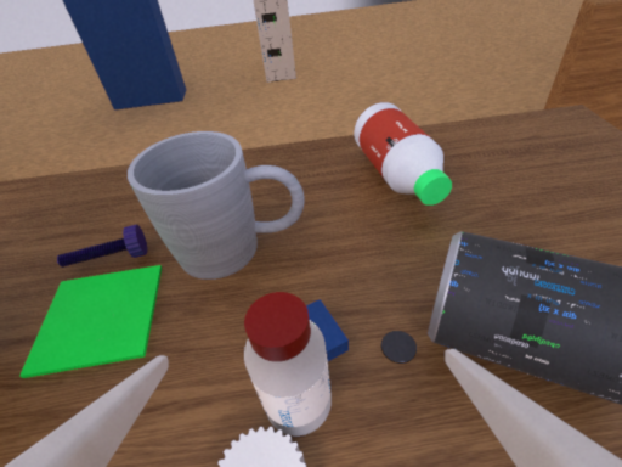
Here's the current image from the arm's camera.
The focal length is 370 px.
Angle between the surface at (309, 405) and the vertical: 0°
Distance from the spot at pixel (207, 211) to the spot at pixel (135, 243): 105 mm
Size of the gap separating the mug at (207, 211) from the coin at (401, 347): 116 mm
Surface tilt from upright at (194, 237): 3°
